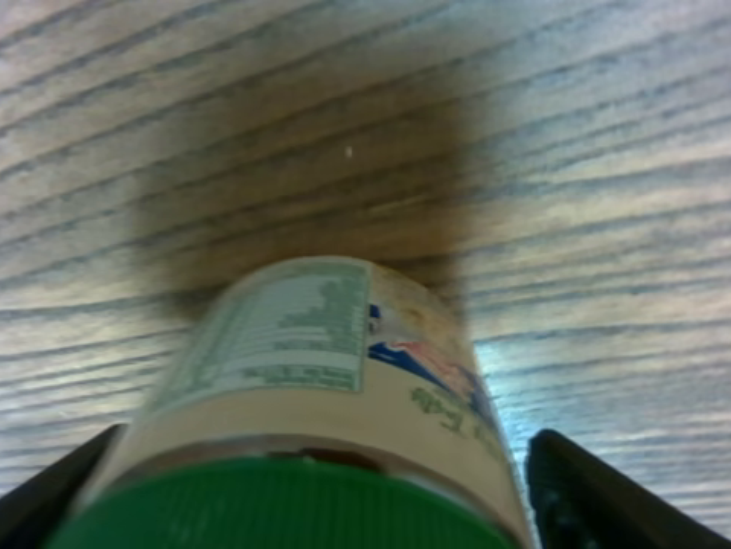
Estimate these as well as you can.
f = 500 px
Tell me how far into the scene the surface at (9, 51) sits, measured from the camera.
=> 9.3 cm
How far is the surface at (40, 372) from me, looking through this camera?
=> 12.3 cm
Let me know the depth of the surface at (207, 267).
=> 11.1 cm
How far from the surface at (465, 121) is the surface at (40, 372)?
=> 11.9 cm
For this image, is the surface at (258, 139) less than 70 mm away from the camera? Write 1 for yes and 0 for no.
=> 0
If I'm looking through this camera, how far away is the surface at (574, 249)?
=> 10.8 cm
